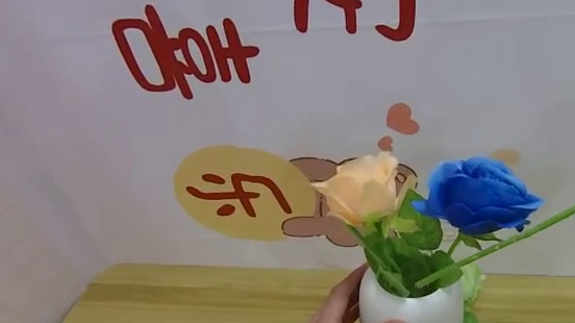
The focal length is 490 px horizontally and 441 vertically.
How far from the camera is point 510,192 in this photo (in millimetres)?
313

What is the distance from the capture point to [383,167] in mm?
373

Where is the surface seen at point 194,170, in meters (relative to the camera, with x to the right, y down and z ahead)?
(-0.114, 0.014, 0.651)

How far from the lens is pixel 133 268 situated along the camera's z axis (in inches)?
31.12

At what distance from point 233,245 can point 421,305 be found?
398mm

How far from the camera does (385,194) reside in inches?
13.98

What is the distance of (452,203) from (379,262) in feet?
0.284

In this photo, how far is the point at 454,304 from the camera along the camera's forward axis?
0.370 meters

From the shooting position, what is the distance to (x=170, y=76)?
559 millimetres

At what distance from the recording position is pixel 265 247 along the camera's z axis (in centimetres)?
70.8

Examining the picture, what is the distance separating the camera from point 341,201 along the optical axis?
0.381 metres

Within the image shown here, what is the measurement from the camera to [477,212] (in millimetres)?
311

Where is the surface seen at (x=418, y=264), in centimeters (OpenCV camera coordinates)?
(10.9, 9.4, 39.2)

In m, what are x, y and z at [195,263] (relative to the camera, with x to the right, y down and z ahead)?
(-0.133, 0.164, 0.724)
